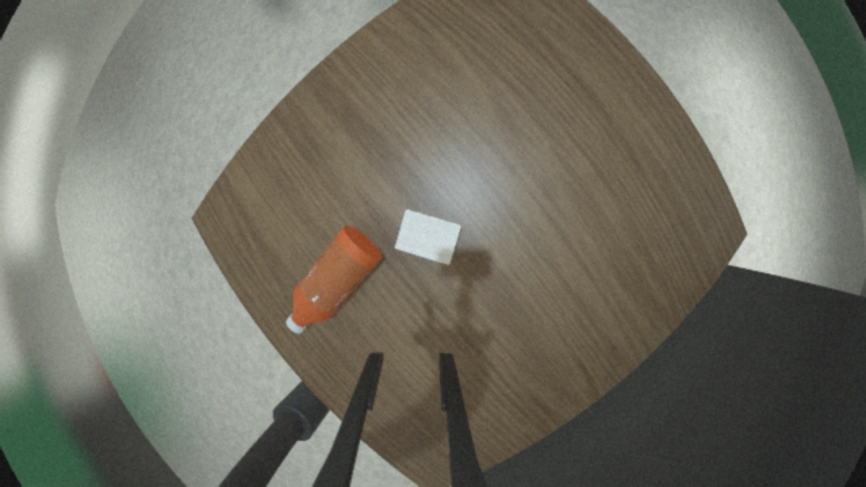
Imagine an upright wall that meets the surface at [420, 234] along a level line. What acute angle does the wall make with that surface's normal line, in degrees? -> 0
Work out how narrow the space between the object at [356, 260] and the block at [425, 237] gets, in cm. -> 3
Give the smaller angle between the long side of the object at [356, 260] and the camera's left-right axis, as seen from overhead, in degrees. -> 47
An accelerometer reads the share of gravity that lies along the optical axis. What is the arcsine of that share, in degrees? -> 83
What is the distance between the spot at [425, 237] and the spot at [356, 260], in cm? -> 9
